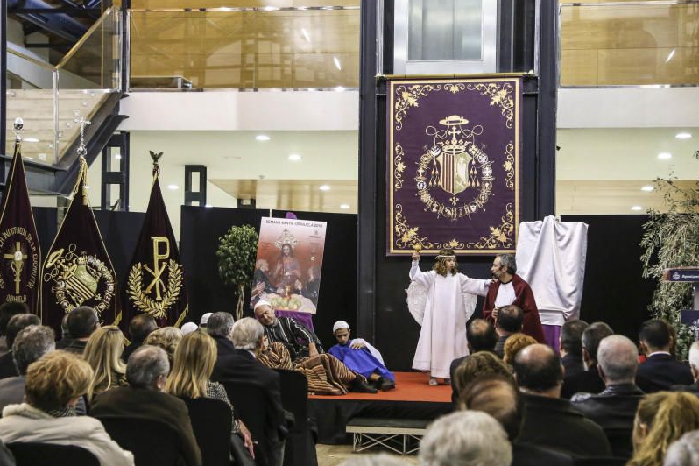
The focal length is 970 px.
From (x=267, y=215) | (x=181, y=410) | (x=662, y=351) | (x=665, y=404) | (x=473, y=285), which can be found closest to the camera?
(x=665, y=404)

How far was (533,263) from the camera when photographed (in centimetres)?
862

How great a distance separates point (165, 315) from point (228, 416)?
17.8 feet

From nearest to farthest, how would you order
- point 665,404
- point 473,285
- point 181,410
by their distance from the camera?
1. point 665,404
2. point 181,410
3. point 473,285

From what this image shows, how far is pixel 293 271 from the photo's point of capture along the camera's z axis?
389 inches

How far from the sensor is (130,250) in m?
10.6

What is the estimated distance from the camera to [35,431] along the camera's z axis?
3186 millimetres

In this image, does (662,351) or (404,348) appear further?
(404,348)

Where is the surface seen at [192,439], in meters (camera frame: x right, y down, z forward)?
(-0.60, 0.79, 3.71)

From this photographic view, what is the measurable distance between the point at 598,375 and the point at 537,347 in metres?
1.27

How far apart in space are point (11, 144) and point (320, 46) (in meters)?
3.53

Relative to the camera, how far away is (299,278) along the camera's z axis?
9.86 m

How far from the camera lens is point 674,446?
211cm

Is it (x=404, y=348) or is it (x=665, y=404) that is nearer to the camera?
(x=665, y=404)

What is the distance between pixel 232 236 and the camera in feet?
34.9

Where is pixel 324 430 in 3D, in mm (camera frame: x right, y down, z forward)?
(-203, 1606, 7870)

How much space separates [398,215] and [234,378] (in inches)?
200

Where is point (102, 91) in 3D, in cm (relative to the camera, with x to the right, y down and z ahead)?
(-285, -163, 1119)

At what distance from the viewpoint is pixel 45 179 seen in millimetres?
10199

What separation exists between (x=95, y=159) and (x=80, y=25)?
751 cm

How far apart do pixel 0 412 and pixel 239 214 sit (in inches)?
280

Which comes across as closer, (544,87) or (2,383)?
(2,383)

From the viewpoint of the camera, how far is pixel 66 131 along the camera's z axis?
422 inches
